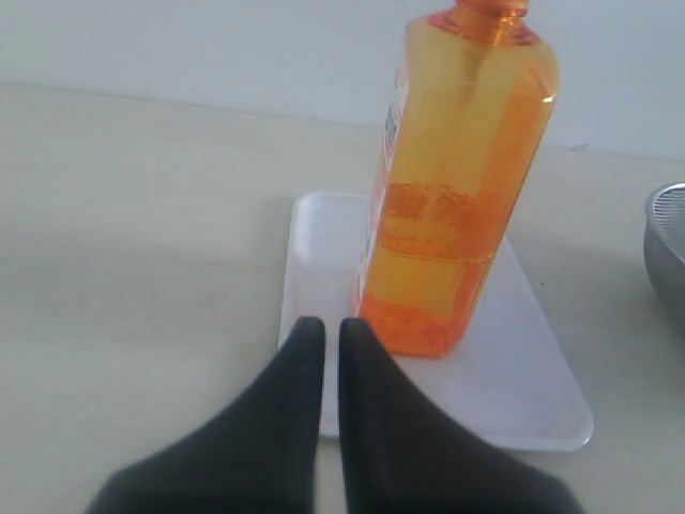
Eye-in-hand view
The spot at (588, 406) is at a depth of 0.35m.
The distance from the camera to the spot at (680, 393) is 0.37m.
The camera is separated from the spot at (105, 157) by 0.54m.
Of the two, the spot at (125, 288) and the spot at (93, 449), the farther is the spot at (125, 288).
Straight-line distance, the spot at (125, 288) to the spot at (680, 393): 0.40m.
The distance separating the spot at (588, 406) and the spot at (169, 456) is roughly 0.35m.
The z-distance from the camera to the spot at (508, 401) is 0.35m.
